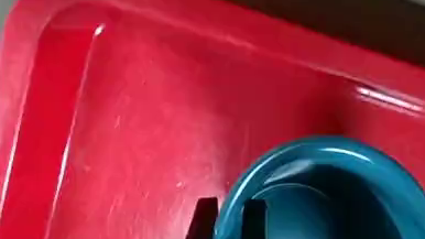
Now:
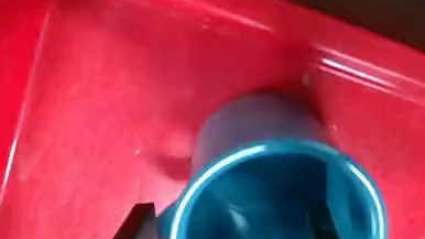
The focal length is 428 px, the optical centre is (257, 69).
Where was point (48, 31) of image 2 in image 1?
[92, 66]
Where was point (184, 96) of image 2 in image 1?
[224, 128]
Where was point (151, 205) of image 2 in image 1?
on the gripper
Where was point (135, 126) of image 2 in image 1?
[177, 157]
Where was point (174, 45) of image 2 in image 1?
[214, 78]
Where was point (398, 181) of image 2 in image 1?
out of view
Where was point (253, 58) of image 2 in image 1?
[294, 89]
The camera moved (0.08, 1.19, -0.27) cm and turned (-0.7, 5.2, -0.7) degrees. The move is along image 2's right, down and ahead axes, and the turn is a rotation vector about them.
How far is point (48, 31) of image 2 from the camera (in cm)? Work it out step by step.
Same point in image 1: (92, 66)
Lens distortion: small
With the camera's turn undone = (92, 66) rotated by (0.7, -5.2, 0.7) degrees = (46, 58)
Disparity in y = 58 - 31 = 27 px
Pixels from centre = 58 - 69 = -11 px
Depth = (focal length · move down - pixels from centre · move ahead) / disparity = (428 · 1.19 - (-11) · (-0.27)) / 27 = (509.32 - 2.97) / 27 = 506.35 / 27 = 18.8 cm
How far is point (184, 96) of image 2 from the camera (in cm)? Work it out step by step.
Same point in image 1: (224, 128)
Lens distortion: small
With the camera's turn undone = (224, 128) rotated by (0.7, -5.2, 0.7) degrees = (184, 123)
Disparity in y = 123 - 96 = 27 px
Pixels from centre = 123 - 69 = 54 px
Depth = (focal length · move down - pixels from centre · move ahead) / disparity = (428 · 1.19 - 54 · (-0.27)) / 27 = (509.32 - (-14.58)) / 27 = 523.9 / 27 = 19.4 cm
